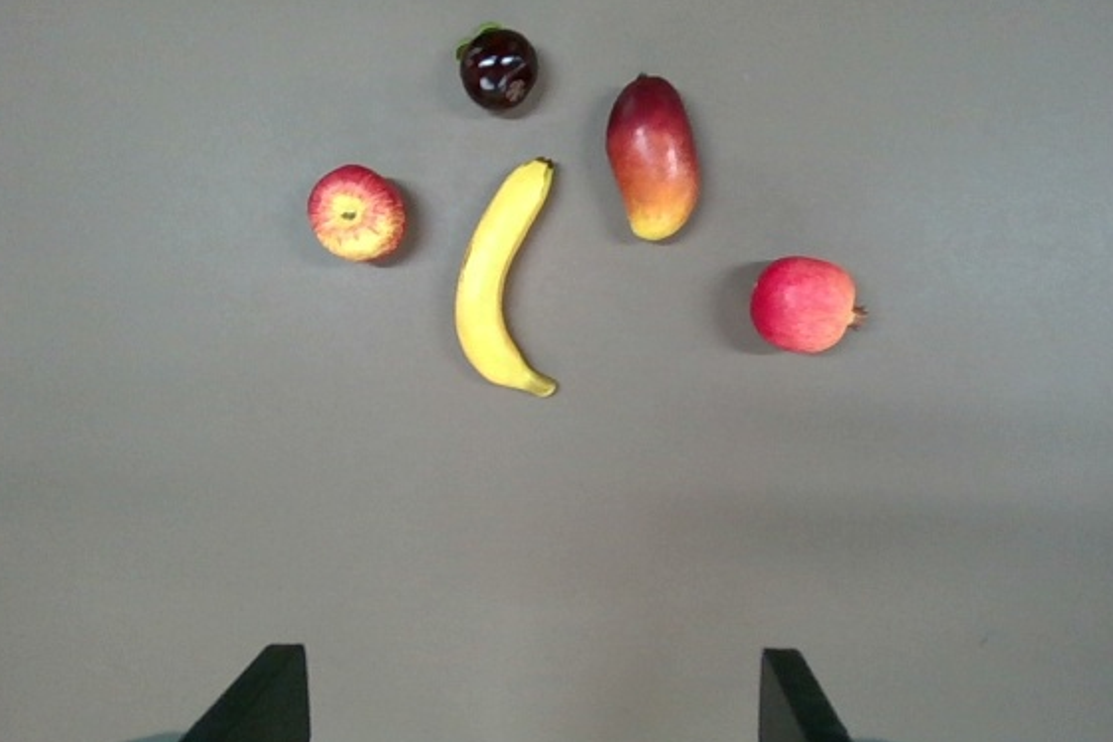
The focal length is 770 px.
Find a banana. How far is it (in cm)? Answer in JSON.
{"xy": [489, 348], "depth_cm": 62.3}
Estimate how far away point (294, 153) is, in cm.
64.2
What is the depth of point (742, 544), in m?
0.668
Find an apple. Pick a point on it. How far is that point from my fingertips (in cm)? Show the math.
Where the fingertips would meet: at (533, 688), depth ≈ 16.4 cm
Apple: at (358, 215), depth ≈ 58.5 cm
Ahead = object depth - fingertip depth = 58.5 - 16.4 = 42.1 cm
Right of the fingertips ≈ -16.0 cm
Down from the fingertips ≈ -20.1 cm
Total distance = sqrt(ahead^2 + right^2 + down^2) = sqrt(42.1^2 + (-16.0)^2 + (-20.1)^2) = 49.3 cm
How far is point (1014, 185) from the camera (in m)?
0.617
